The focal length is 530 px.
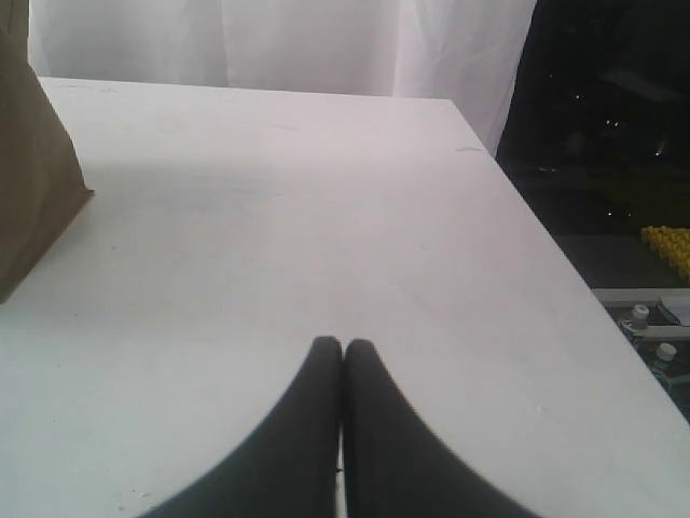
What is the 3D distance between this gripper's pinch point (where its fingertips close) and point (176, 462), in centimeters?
19.1

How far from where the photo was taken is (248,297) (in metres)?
0.376

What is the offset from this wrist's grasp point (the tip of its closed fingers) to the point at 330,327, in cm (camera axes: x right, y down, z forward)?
(-0.8, 3.0, 23.5)

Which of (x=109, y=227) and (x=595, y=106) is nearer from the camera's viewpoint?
(x=109, y=227)

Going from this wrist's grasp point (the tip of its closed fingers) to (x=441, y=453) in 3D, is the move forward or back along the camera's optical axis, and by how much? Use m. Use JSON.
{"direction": "back", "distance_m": 0.046}

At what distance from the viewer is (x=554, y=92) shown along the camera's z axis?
2.119 m

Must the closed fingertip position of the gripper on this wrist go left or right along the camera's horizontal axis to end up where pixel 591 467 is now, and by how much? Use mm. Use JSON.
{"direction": "right", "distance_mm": 130}

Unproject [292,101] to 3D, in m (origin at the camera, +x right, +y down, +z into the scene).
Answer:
(-0.067, -0.174, 0.697)

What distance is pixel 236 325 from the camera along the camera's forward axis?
1.156 ft

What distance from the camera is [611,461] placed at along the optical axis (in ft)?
0.931

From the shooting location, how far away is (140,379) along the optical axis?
1.024ft

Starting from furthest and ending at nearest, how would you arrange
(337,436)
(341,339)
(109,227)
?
(109,227)
(341,339)
(337,436)

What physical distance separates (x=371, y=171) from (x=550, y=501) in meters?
0.353

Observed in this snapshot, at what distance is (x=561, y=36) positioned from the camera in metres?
1.987

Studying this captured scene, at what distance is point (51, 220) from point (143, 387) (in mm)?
179

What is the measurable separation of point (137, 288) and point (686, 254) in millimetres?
1733

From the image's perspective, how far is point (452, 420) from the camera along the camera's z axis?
300 millimetres

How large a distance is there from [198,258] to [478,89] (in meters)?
0.605

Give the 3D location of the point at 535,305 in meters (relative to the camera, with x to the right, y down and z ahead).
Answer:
(0.138, 0.051, 0.385)

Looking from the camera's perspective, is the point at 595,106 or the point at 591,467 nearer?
the point at 591,467

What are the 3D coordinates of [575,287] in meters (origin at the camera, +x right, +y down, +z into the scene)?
(0.175, 0.040, 0.405)

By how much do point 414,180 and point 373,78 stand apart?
34.6 centimetres

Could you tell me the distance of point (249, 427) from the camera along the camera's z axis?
0.948 feet

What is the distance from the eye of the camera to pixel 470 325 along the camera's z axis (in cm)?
36.4

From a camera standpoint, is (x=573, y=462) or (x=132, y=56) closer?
(x=573, y=462)

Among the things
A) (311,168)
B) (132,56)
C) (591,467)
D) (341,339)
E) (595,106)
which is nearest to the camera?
(591,467)

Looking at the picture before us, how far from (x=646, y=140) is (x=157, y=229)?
7.667ft
